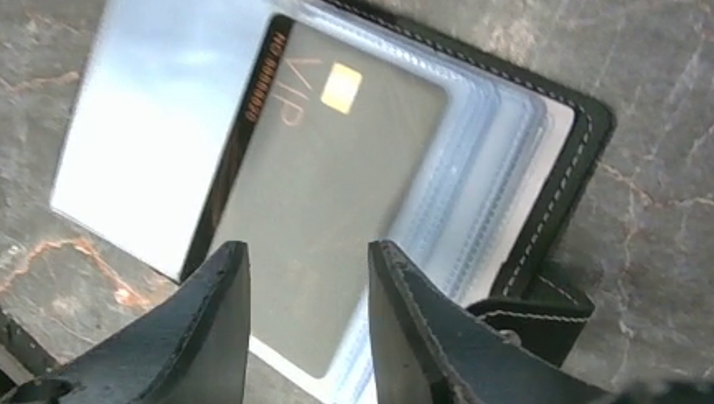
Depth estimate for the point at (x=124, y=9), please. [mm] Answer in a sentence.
The distance between the camera and the point at (x=124, y=9) comes out to 217mm.
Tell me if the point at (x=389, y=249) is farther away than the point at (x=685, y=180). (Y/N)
N
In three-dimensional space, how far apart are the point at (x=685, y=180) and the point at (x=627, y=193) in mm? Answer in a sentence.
The real-world distance between the point at (x=685, y=180) and the point at (x=627, y=193) is approximately 12mm.
